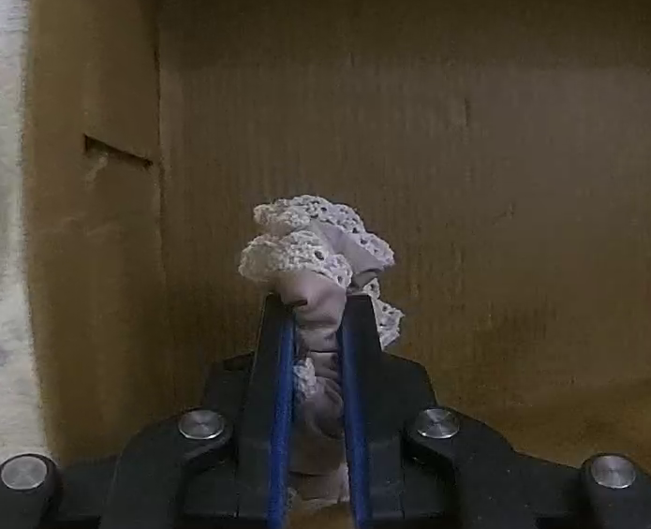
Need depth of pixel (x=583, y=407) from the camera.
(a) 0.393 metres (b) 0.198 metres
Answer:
b
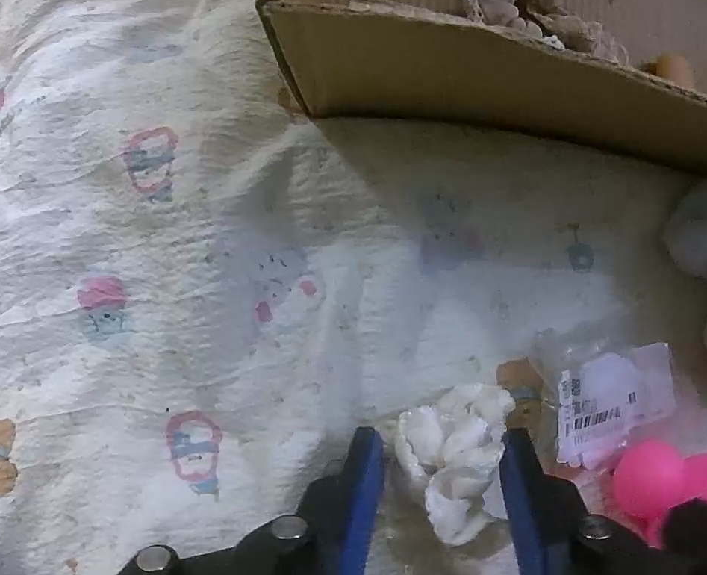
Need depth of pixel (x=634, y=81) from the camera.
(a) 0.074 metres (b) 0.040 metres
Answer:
a
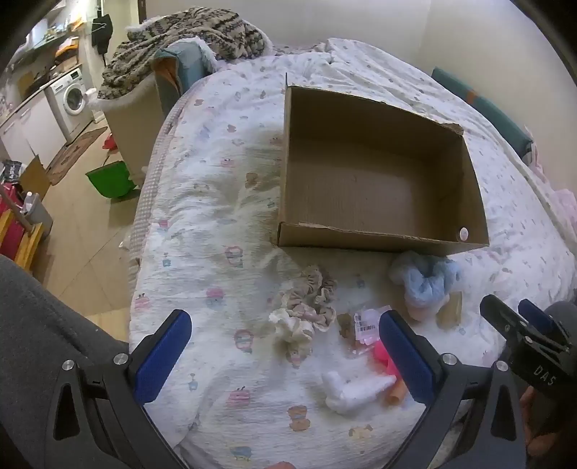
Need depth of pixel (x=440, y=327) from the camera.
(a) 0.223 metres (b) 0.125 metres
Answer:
a
